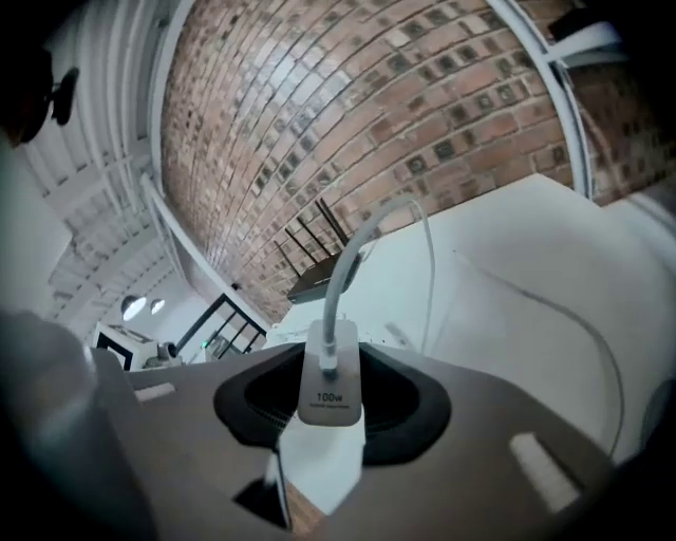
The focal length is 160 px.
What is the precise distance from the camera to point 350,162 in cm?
41.6

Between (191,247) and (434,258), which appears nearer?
(434,258)

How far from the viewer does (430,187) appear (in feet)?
1.203

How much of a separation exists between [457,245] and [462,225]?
74mm

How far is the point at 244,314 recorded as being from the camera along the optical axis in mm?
1568

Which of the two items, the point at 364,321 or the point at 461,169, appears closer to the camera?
the point at 364,321

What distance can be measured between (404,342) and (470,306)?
98 millimetres

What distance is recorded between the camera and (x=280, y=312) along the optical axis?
4.815ft

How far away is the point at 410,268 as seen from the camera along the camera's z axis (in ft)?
0.996

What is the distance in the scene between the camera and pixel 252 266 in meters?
1.104

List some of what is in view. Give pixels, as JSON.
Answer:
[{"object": "white charger", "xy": [330, 383]}, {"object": "pale cable", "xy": [343, 269]}]

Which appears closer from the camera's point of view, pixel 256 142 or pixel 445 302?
pixel 445 302

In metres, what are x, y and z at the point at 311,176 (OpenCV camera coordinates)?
(-0.086, -0.305, 0.496)

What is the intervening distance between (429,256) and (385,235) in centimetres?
24.2

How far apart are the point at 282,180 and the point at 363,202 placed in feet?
1.068

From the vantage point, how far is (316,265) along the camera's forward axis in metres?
0.596

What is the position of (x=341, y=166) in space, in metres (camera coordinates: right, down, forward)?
(0.015, -0.303, 0.434)

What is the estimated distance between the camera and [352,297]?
362 mm
